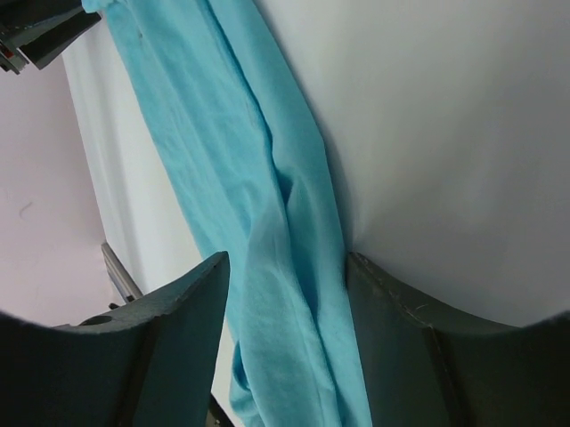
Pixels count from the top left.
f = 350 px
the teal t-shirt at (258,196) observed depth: 162 mm
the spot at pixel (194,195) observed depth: 224 mm
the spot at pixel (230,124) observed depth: 172 mm
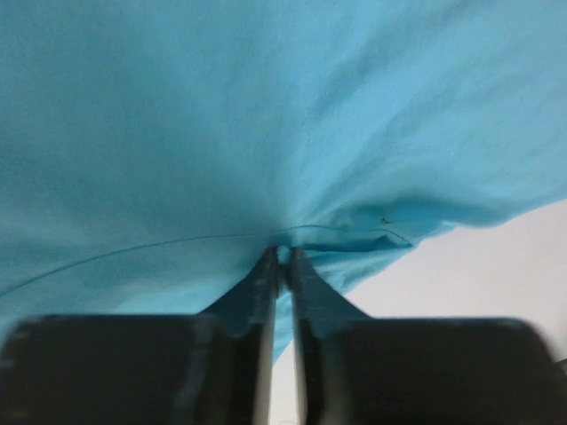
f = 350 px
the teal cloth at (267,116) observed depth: 124 mm
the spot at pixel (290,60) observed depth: 117 mm
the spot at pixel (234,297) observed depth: 91 mm
